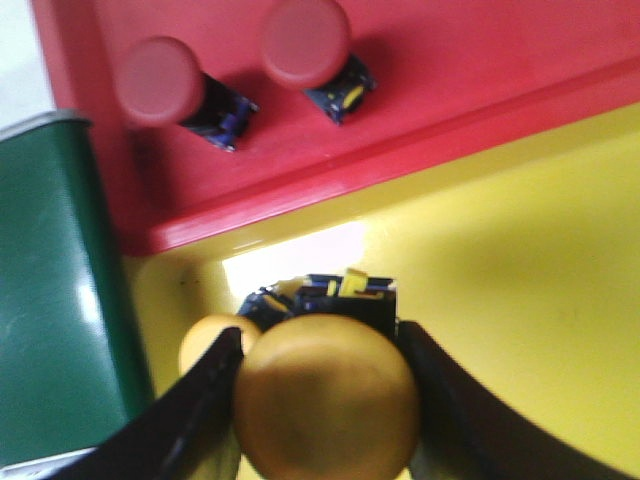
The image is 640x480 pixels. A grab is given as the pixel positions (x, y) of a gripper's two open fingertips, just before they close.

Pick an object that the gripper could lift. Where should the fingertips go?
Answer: [[161, 156], [219, 39]]

